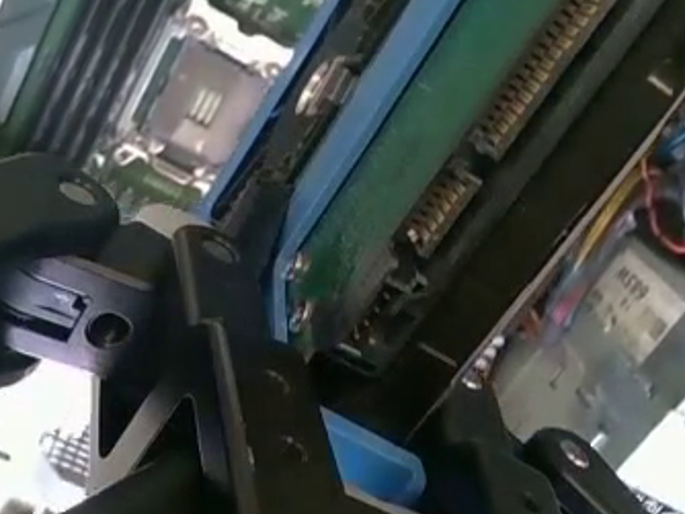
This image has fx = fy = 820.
nearer the camera? the surface at column 642, row 373 or the surface at column 526, row 345
Reply in plain English.

Depth-wise, of the surface at column 642, row 373 and the surface at column 526, row 345, the nearer is the surface at column 642, row 373.

nearer the camera? the surface at column 665, row 78 or the surface at column 208, row 140
Reply in plain English.

Depth-wise, of the surface at column 665, row 78 and the surface at column 208, row 140, the nearer is the surface at column 665, row 78.

nearer the camera? the surface at column 649, row 431 or the surface at column 583, row 297
Reply in plain English.

Depth-wise, of the surface at column 649, row 431 and the surface at column 583, row 297, the nearer is the surface at column 649, row 431.

Estimate how far from the lens the surface at column 150, row 170 is. Reply in plain English.

Along the camera's viewing axis, the surface at column 150, row 170 is 18.3 inches out.

Say how far the surface at column 526, row 345 is from the surface at column 150, row 170. Reply in plain English.

Taking depth into account, the surface at column 526, row 345 and the surface at column 150, row 170 are 9.9 inches apart.

